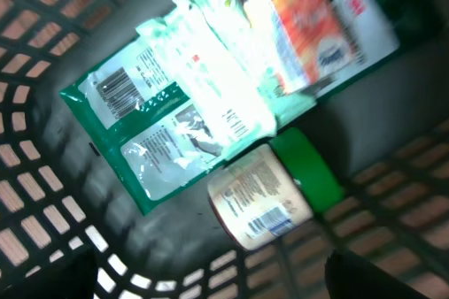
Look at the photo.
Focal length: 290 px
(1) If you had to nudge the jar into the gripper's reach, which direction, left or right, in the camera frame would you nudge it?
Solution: Left.
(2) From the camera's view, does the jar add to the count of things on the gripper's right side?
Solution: Yes.
